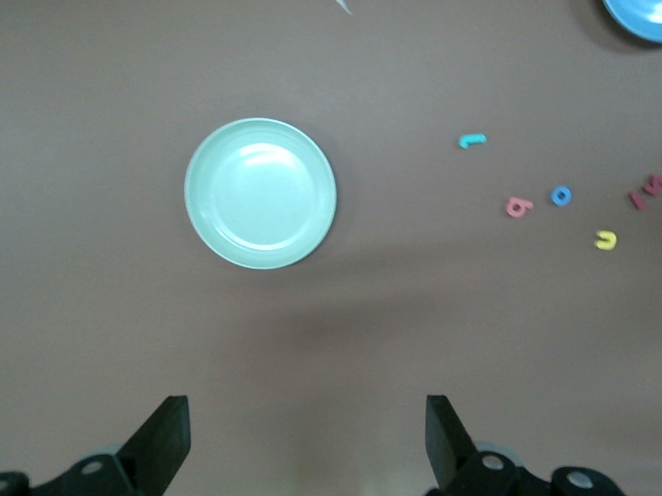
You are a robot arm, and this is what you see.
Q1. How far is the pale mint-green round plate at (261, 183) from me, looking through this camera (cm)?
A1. Somewhere near 54.4 cm.

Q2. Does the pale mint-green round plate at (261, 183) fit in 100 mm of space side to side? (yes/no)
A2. no

